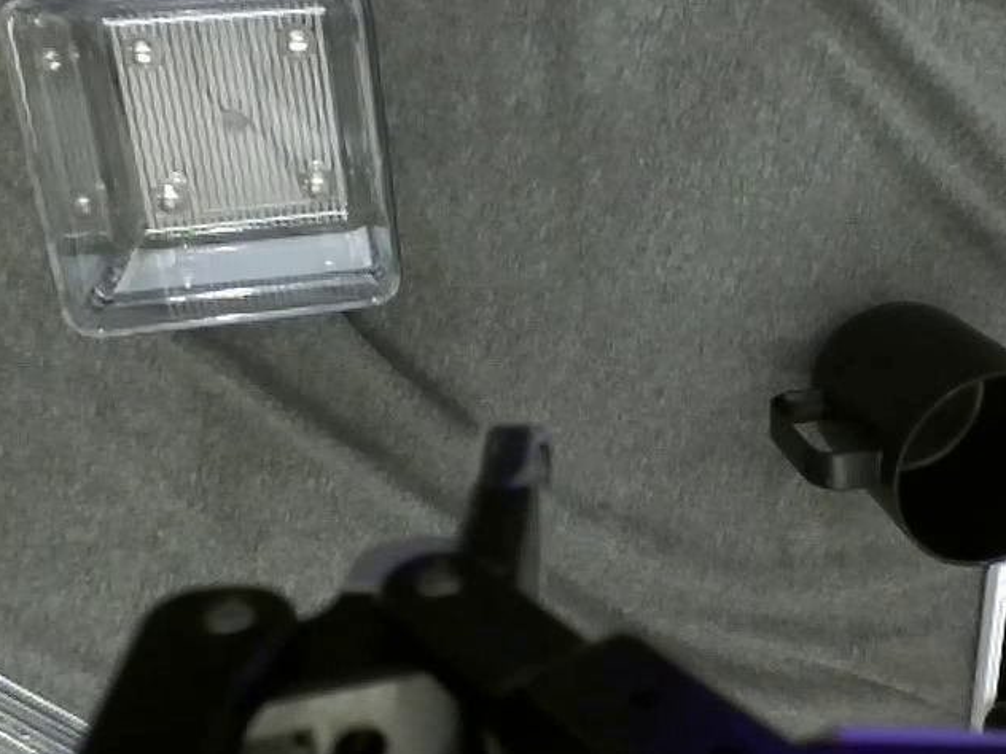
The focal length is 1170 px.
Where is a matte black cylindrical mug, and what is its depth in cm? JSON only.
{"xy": [954, 436], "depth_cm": 52.7}
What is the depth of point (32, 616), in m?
0.490
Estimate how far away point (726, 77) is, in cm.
48.0
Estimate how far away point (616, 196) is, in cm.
48.7
